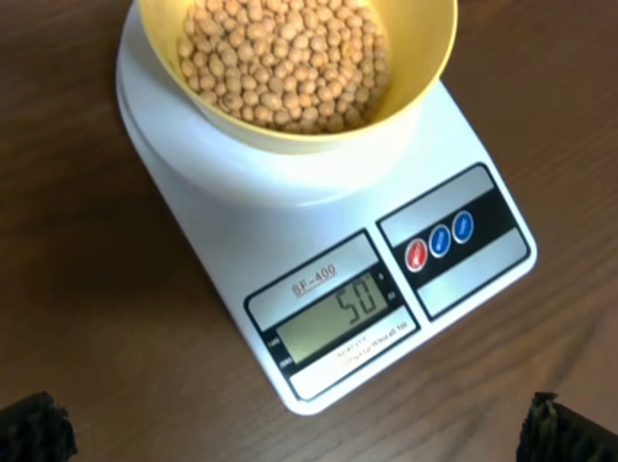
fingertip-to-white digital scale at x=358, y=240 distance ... 14 cm
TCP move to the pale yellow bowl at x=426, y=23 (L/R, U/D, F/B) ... Right 5 cm / up 8 cm / forward 14 cm
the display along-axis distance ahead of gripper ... 12 cm
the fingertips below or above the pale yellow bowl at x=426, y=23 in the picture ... Below
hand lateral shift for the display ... Right 3 cm
